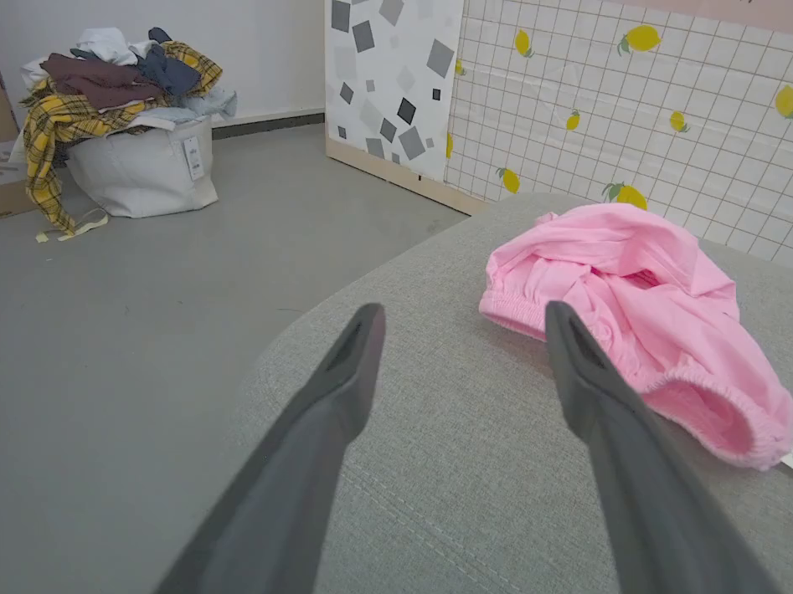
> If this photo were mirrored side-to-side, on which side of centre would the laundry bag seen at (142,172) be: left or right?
right
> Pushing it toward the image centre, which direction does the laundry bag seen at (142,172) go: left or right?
right
